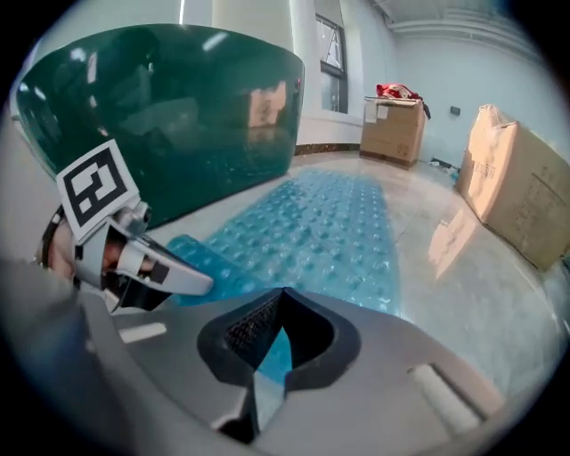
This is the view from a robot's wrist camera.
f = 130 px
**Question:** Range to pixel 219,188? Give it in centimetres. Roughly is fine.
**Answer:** around 43 centimetres

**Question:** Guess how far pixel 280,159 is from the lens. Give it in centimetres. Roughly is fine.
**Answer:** around 57 centimetres

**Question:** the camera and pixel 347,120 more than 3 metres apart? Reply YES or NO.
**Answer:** NO

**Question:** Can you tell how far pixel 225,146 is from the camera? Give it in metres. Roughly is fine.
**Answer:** around 0.37 metres

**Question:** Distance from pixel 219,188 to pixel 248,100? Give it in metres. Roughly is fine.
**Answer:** around 0.30 metres

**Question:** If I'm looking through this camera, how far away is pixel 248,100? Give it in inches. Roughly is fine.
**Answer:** around 13 inches

